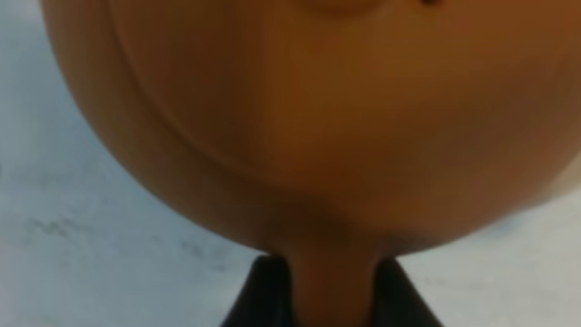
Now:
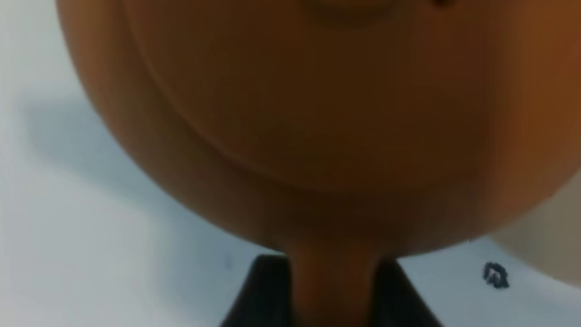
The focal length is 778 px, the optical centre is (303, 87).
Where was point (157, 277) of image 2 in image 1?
out of view
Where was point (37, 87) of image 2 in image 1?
out of view
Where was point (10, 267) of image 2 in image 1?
out of view
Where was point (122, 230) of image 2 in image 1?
out of view
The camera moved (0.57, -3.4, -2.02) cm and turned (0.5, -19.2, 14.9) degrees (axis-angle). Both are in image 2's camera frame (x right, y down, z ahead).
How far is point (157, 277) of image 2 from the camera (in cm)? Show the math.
Same point in image 1: out of view, so can't triangulate
Estimated depth ≈ 27.6 cm
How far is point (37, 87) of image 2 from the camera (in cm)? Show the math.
Same point in image 1: out of view, so can't triangulate
Estimated depth ≈ 27.2 cm
